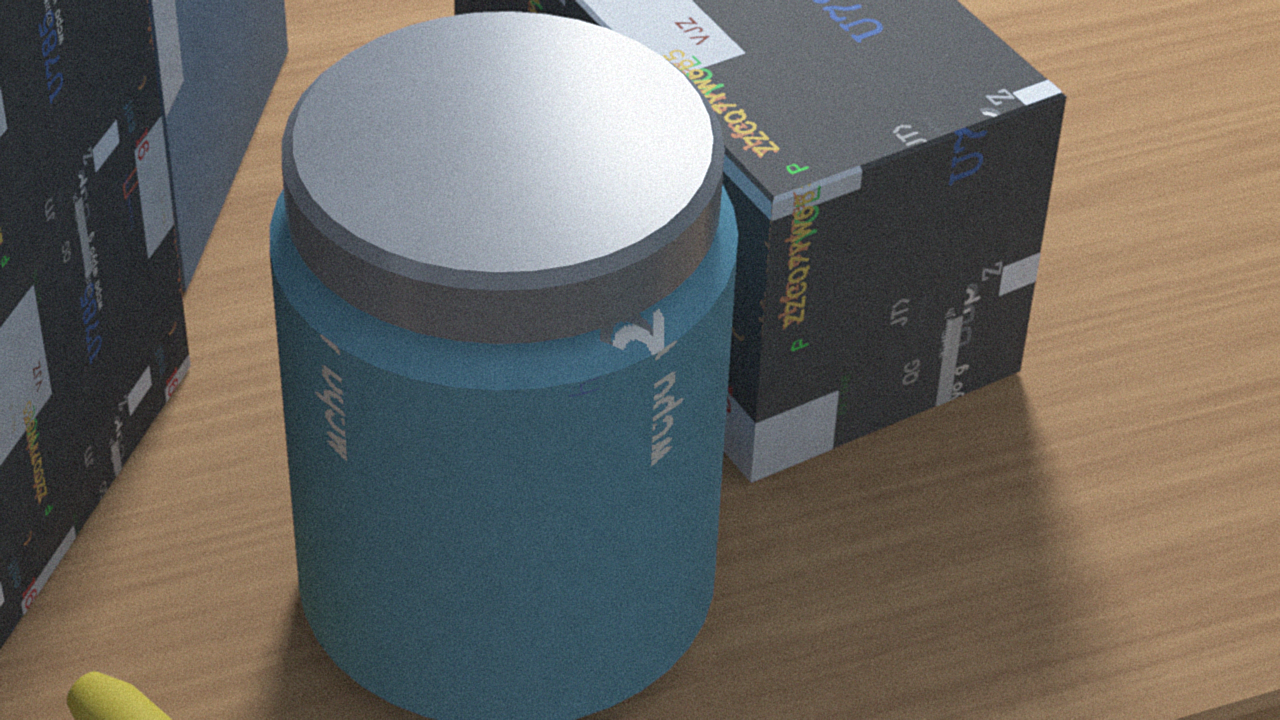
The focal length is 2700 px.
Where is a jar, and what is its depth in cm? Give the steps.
Location: (504, 363)
Edges: (279, 366), (728, 366)
Apparent size = 728 - 279 = 449 px
Real size ≈ 7.5 cm
Depth = focal length · real size / apparent size = 2700 · 7.5 / 449 = 45.1 cm
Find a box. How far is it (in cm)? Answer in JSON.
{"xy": [859, 202], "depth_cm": 49.5}
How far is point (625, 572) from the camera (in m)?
0.459
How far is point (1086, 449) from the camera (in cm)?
54.2
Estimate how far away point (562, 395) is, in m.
0.424
